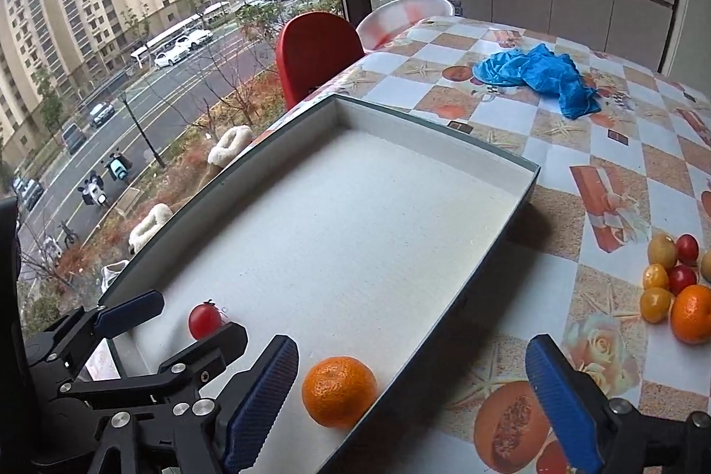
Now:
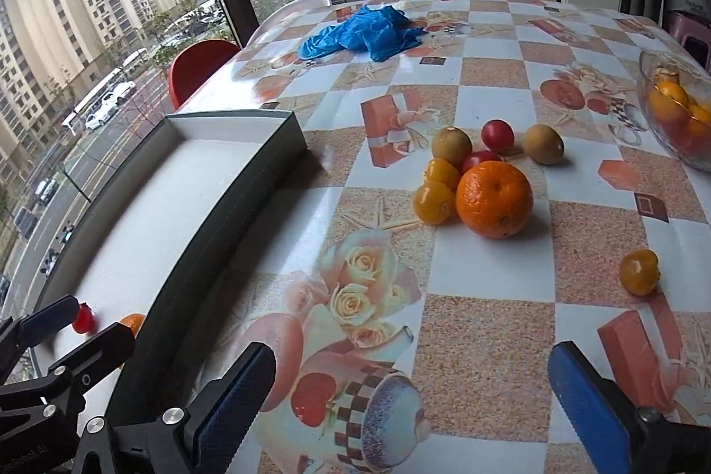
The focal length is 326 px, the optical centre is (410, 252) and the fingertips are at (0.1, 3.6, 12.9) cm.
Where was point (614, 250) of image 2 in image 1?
out of view
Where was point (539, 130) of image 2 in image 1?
out of view
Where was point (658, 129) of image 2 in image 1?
out of view
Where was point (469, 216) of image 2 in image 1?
[682, 327]
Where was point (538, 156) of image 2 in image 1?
out of view
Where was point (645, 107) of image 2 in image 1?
out of view
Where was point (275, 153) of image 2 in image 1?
[520, 208]
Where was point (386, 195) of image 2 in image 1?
[613, 283]
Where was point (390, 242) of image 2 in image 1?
[619, 330]
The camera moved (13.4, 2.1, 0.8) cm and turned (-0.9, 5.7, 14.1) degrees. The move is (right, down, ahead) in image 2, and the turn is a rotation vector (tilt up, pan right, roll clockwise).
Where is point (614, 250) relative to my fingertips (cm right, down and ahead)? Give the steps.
Same point in image 1: out of view, so can't triangulate
Depth: about 15.6 cm
Right of the camera: about 11.3 cm
Down from the camera: about -0.1 cm
From the fingertips = (right, down, depth) - fingertips = (11.3, -0.1, 15.6) - (0.1, 3.6, 12.9) = (11.2, -3.7, 2.7) cm
Would the fingertips close on that exact spot? no
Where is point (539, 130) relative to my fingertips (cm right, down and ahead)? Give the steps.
Same point in image 1: out of view, so can't triangulate
Depth: about 18.1 cm
Right of the camera: about 8.0 cm
Down from the camera: about -7.6 cm
From the fingertips = (right, down, depth) - fingertips = (8.0, -7.6, 18.1) - (0.1, 3.6, 12.9) = (7.9, -11.2, 5.2) cm
Would the fingertips close on that exact spot? no
